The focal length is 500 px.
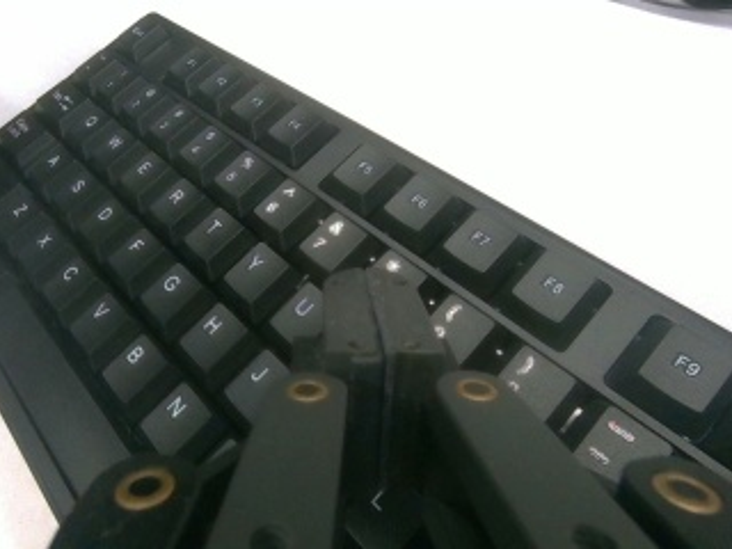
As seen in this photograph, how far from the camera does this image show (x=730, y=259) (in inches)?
5.35

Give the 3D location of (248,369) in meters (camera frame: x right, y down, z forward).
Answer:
(-0.027, 0.022, 0.113)

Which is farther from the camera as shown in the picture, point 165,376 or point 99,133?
point 99,133

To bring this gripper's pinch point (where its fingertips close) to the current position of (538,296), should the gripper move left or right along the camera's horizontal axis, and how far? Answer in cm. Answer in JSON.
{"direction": "right", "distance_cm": 3.9}

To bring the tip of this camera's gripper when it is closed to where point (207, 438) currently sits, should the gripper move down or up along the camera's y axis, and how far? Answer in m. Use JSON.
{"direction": "down", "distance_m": 0.030}

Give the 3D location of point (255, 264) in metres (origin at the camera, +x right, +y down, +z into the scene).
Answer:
(-0.029, -0.003, 0.127)

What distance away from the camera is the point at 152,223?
0.144 m

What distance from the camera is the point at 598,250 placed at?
14.2 centimetres

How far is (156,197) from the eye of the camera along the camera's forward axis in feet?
0.478

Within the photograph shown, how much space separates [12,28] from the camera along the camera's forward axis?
24.7 cm

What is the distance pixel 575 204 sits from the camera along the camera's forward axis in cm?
15.0

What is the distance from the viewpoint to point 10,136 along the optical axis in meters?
0.172

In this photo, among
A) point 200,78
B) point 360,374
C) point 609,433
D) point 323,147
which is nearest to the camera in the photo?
point 360,374

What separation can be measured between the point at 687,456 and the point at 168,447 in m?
0.104

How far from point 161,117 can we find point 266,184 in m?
0.051

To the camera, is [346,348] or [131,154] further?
[131,154]

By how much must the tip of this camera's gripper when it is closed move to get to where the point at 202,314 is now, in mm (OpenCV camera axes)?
(-40, 4, 11)

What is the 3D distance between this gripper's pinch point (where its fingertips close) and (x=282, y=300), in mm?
22

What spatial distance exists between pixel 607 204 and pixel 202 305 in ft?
0.383

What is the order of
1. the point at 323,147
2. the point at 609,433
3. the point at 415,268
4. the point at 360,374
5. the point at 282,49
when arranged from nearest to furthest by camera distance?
the point at 360,374 → the point at 609,433 → the point at 415,268 → the point at 323,147 → the point at 282,49

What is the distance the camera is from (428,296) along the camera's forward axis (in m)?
0.119

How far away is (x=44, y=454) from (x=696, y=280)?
170 mm

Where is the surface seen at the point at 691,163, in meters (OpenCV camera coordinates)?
(0.093, -0.032, 0.152)

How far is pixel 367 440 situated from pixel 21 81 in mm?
249

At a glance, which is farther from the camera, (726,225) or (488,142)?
(488,142)

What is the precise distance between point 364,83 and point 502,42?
5.3 cm

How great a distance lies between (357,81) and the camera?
0.189m
